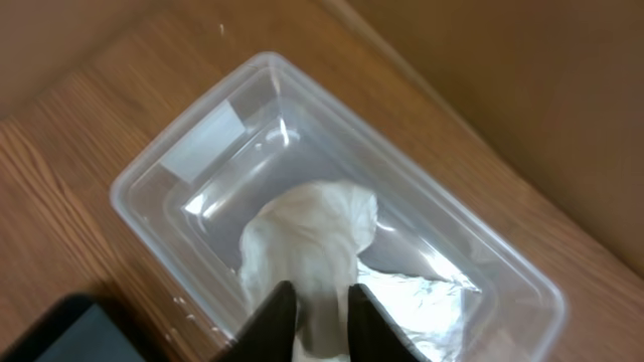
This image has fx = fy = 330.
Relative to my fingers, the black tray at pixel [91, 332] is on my left.
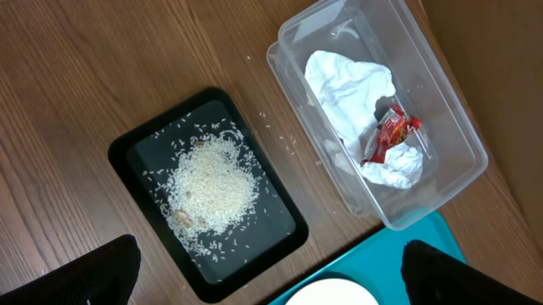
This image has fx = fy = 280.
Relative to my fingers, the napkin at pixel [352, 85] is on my right.
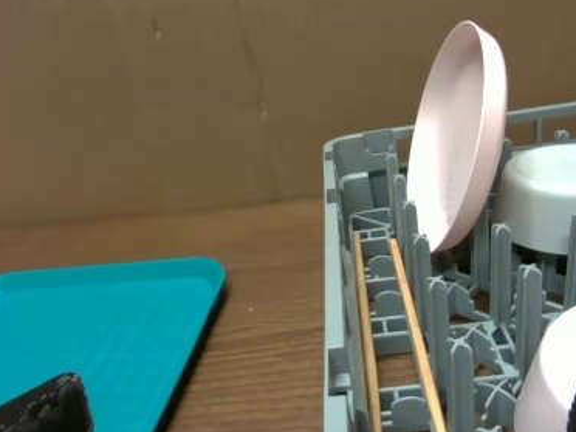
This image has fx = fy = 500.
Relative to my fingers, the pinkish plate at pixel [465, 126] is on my right.
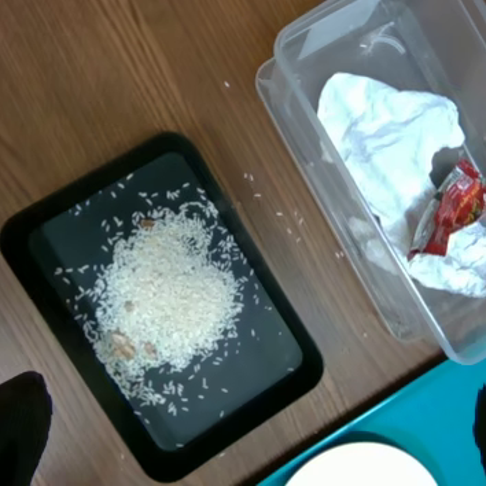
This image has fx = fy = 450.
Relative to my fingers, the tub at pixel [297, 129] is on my right.
